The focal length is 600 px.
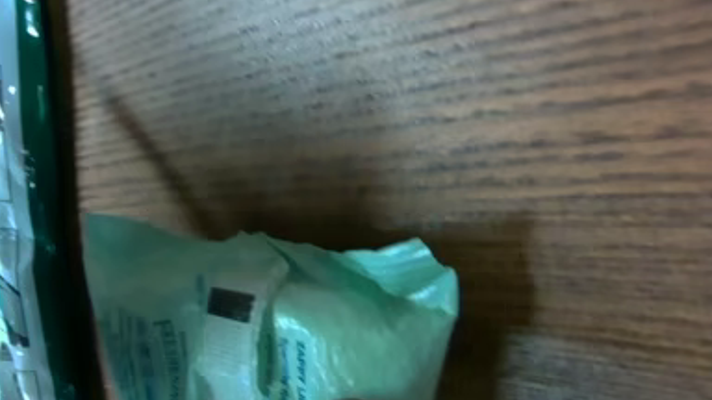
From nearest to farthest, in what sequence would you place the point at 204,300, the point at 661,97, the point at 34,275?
the point at 661,97 → the point at 204,300 → the point at 34,275

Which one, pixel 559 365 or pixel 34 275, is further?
pixel 34 275

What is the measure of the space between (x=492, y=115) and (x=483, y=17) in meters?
0.015

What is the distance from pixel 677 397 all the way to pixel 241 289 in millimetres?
69

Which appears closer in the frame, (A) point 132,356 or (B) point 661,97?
(B) point 661,97

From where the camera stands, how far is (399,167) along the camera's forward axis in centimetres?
10.9

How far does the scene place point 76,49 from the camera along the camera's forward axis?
6.03 inches

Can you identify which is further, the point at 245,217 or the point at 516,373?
the point at 245,217

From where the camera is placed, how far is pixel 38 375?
176mm

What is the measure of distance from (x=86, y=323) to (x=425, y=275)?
128mm

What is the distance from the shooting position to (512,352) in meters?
0.105

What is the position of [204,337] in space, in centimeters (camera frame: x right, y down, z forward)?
(-2.7, 2.5, 10.5)

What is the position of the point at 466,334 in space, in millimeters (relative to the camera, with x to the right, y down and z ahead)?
(19, 24, 109)

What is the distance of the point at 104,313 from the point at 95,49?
0.071 meters

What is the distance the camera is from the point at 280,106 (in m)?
0.121

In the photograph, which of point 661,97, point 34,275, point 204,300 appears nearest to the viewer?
point 661,97

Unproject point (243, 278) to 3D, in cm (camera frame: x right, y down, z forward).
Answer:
(-2.0, 1.4, 10.4)

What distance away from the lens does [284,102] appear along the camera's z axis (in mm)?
120

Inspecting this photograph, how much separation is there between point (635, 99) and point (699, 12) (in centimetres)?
1.2

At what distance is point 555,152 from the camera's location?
94 mm

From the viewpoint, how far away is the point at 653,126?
87 mm

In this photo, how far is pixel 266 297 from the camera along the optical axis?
100 millimetres

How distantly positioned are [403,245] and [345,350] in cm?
2.1
